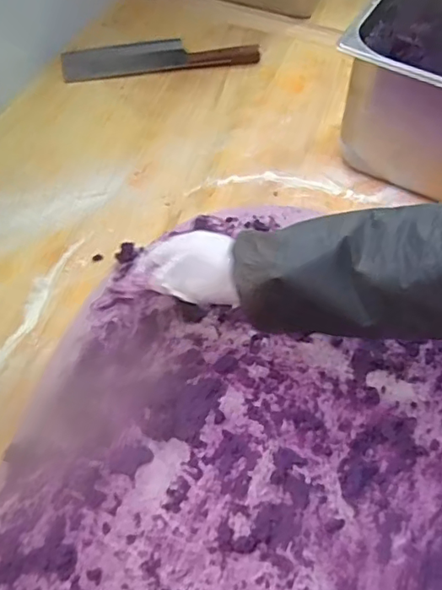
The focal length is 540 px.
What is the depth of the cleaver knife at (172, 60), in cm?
92.4
